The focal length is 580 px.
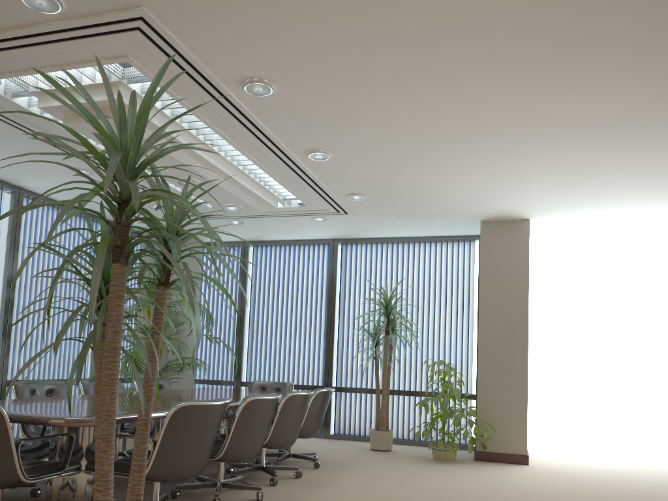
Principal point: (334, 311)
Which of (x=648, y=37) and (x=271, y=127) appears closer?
(x=648, y=37)

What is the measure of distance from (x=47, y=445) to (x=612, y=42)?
4821mm

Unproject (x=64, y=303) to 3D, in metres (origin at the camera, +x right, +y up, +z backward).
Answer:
(-3.59, 0.12, -7.67)

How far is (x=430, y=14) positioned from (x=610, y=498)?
446 cm

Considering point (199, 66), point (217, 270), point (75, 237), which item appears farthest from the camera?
point (75, 237)

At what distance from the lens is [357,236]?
8.64 m

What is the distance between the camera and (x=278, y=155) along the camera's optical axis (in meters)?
5.35

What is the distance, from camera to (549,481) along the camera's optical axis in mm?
5982

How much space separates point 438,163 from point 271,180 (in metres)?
1.83

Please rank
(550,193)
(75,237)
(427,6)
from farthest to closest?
1. (75,237)
2. (550,193)
3. (427,6)

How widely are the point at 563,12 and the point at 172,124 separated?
120 inches

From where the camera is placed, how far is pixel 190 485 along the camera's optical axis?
4646mm

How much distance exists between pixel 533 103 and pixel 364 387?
5305 millimetres

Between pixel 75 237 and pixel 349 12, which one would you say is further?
pixel 75 237

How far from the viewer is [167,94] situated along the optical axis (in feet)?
14.2

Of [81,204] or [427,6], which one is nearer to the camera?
[81,204]

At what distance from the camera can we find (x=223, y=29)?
3346 mm

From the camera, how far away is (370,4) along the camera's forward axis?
10.0 ft

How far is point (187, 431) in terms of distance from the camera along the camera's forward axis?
3.71m

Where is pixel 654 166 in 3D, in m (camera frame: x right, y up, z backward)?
(2.92, 1.33, -5.23)

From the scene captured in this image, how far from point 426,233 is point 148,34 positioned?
5431 mm

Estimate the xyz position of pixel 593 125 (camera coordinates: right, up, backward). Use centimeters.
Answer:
(200, 143, -443)

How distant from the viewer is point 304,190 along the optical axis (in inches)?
253
